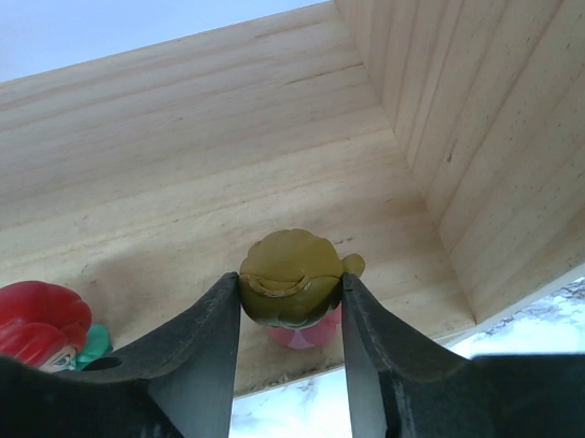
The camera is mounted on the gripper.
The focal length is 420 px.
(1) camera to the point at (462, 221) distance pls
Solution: 15.6 cm.
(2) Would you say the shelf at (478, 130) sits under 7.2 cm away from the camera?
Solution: No.
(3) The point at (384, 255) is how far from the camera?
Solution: 18.3 cm.
